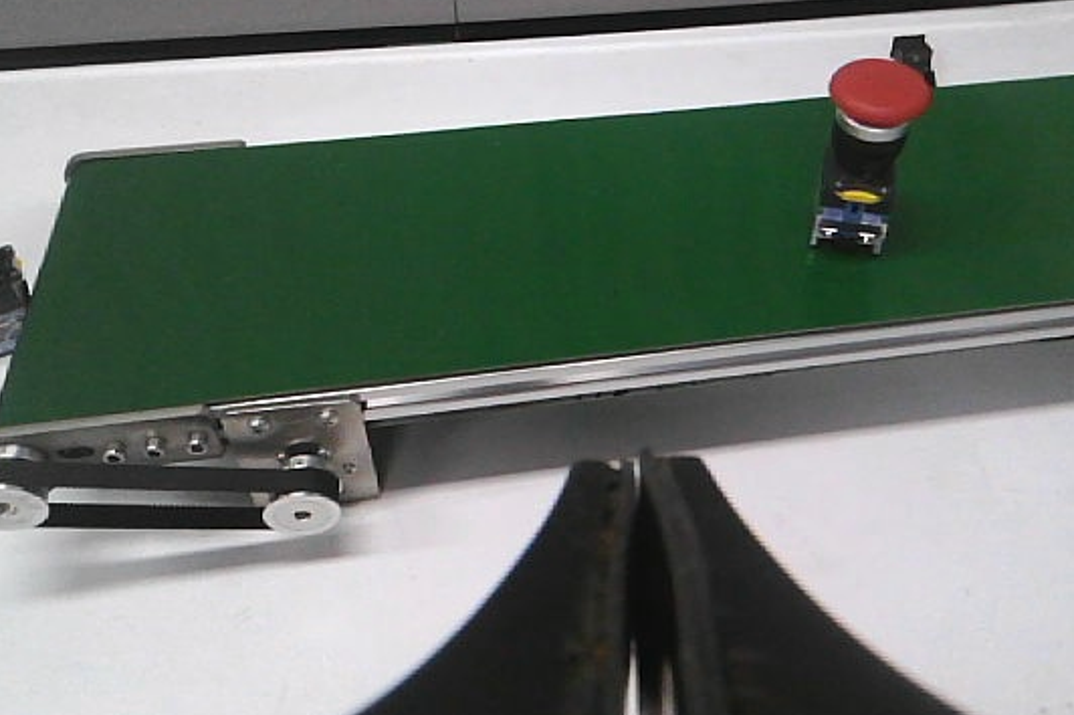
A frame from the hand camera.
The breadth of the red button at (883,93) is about 1.4 inches.
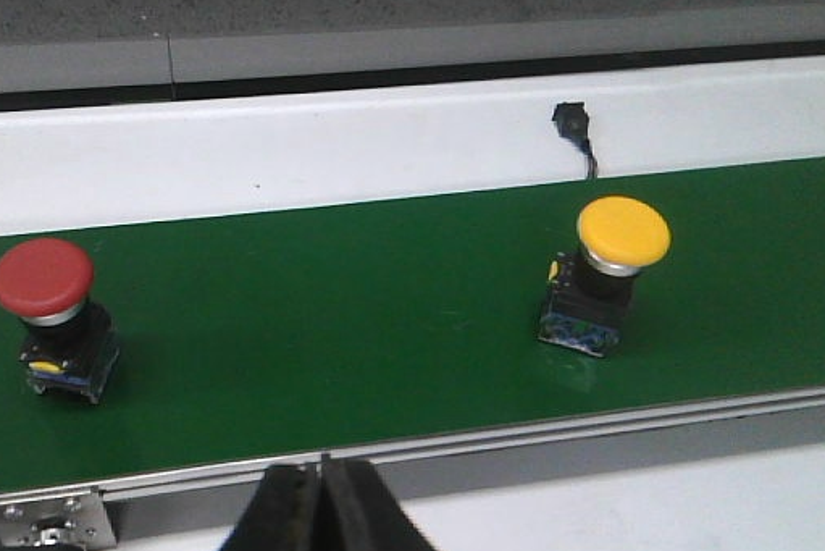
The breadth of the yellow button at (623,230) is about 1.5 inches.
